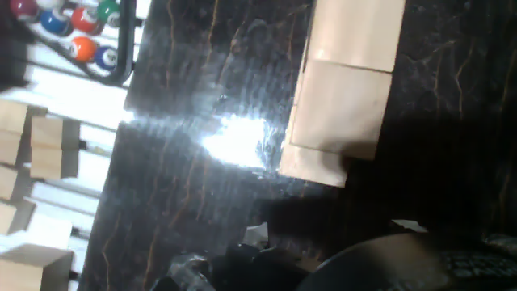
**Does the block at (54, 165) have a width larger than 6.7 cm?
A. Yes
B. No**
B.

